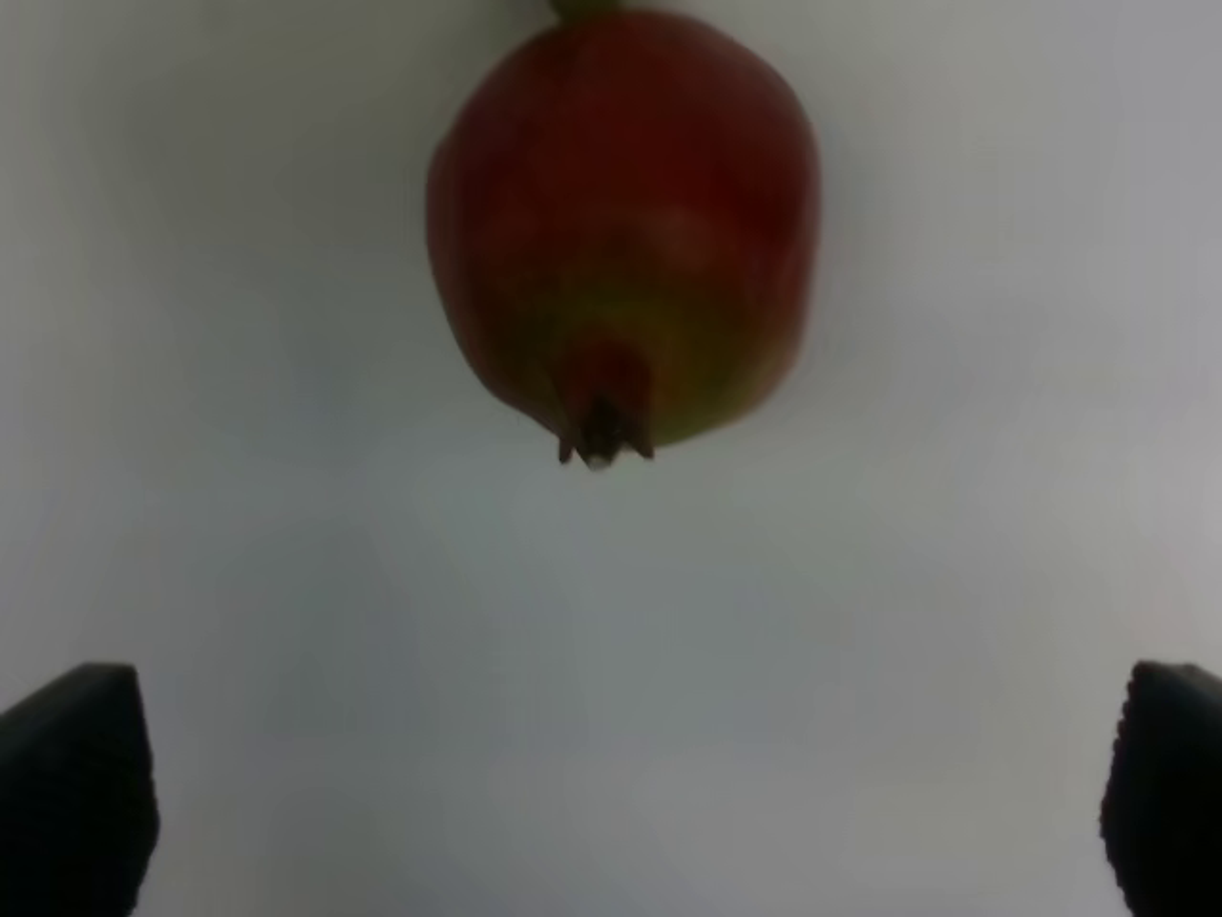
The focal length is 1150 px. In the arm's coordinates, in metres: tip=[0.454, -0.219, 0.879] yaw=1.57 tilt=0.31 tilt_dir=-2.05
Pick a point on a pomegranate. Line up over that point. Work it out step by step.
Pomegranate: at (676, 234)
Going straight down, the gripper lands at: (808, 444)
Gap right in the image ≈ -0.013 m
Gap up in the image ≈ 0.050 m
Image right, in the arm's axes = (cos(yaw), sin(yaw)) = (cos(1.57), sin(1.57)) = (0.001, 1.000)
Image up, in the arm's axes = (-sin(yaw), cos(yaw)) = (-1.000, 0.001)
Move = gap right · image right + gap up · image up = -0.013 · (0.001, 1.000) + 0.050 · (-1.000, 0.001) = (-0.050, -0.013) m
Target = tip + move = (0.454, -0.219) + (-0.050, -0.013) = (0.404, -0.232) m
Distance to move = √((-0.050)² + (-0.013)²) = 0.052 m
Lined up already (within 0.02 m)? 0.052 ≥ 0.02, so no
